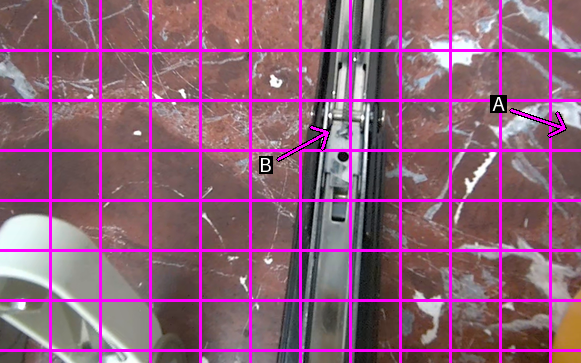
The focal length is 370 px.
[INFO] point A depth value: 14.2 cm
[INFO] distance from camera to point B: 12.6 cm
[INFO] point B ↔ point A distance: 9.8 cm
